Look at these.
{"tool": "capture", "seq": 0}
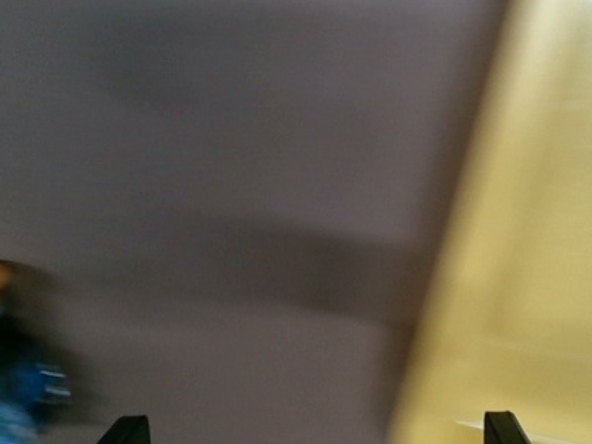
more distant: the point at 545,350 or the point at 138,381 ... The point at 138,381.
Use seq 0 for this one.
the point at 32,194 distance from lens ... 24.7 centimetres.
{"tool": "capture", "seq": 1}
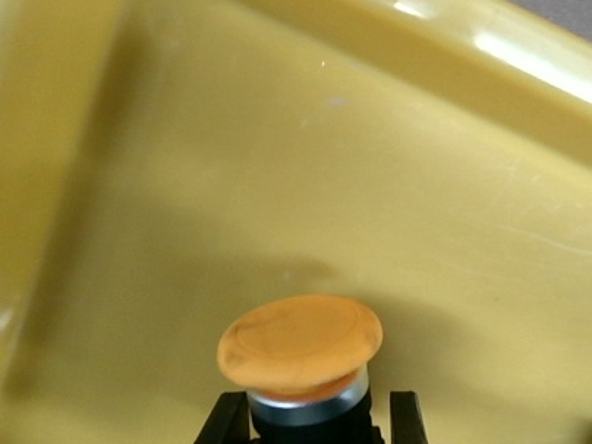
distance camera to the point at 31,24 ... 13.6 centimetres.
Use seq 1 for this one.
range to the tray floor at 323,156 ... 15.8 centimetres.
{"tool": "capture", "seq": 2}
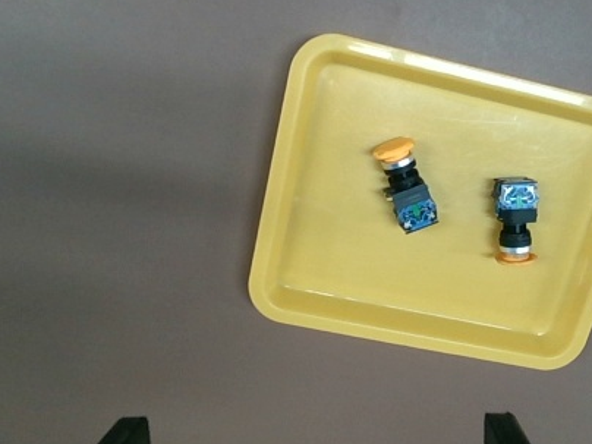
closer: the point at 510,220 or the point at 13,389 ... The point at 510,220.
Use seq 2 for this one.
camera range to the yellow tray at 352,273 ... 54.9 centimetres.
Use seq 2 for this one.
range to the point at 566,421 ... 58.3 centimetres.
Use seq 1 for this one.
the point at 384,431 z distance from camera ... 17.8 centimetres.
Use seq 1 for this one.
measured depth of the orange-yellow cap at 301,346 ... 13.1 centimetres.
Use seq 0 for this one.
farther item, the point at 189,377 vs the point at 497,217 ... The point at 189,377.
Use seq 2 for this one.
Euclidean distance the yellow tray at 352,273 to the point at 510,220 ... 15.7 centimetres.
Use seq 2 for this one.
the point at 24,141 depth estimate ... 53.1 centimetres.
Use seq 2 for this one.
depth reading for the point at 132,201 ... 54.1 centimetres.
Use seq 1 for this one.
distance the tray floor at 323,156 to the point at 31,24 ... 7.7 centimetres.
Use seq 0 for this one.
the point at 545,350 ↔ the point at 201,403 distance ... 15.6 centimetres.
